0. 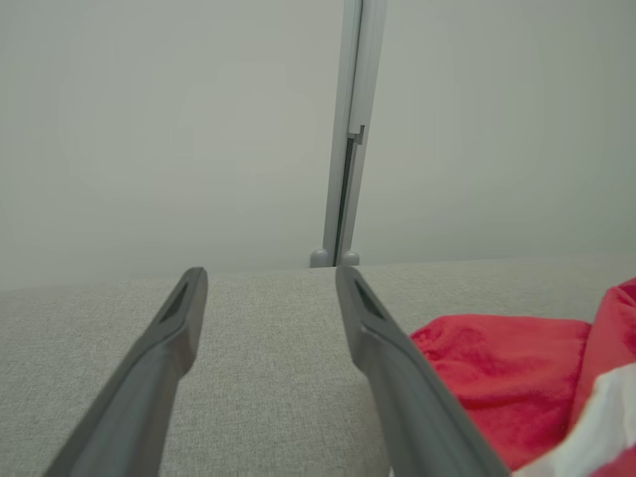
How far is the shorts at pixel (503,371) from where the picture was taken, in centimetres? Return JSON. {"result_cm": 18.4}
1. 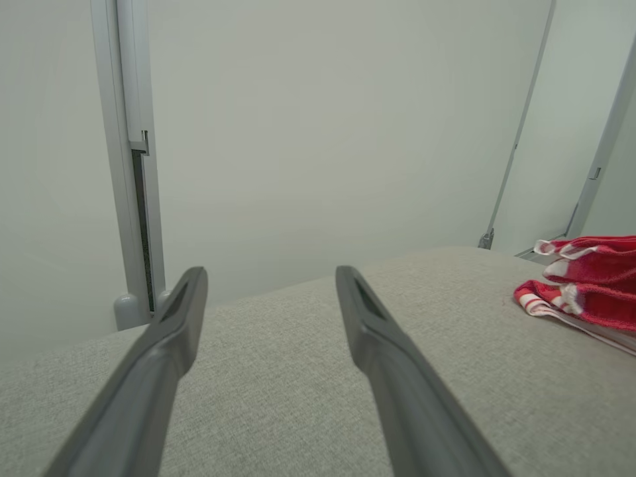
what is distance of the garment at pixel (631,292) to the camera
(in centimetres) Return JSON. {"result_cm": 28.5}
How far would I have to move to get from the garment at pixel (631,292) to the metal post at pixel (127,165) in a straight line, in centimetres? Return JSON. {"result_cm": 59.2}
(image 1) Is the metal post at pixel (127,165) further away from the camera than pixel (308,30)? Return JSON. {"result": false}
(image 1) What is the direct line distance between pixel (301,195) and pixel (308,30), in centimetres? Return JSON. {"result_cm": 28.0}
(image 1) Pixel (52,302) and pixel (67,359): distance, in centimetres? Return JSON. {"result_cm": 32.8}
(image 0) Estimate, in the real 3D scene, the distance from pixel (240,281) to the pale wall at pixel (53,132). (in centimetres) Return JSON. {"result_cm": 47.5}
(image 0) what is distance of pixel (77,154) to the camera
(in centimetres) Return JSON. {"result_cm": 55.1}
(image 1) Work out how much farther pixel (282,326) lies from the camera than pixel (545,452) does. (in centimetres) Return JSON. {"result_cm": 9.8}
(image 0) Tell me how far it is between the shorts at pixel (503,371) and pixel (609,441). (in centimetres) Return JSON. {"result_cm": 4.9}
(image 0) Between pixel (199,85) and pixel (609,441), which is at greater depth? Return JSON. {"result": "pixel (199,85)"}
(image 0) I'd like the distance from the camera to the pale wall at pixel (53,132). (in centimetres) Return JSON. {"result_cm": 52.8}
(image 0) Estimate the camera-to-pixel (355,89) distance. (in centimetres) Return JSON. {"result_cm": 62.1}
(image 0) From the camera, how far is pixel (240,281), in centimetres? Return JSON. {"result_cm": 37.2}
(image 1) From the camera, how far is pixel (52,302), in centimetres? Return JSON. {"result_cm": 45.0}
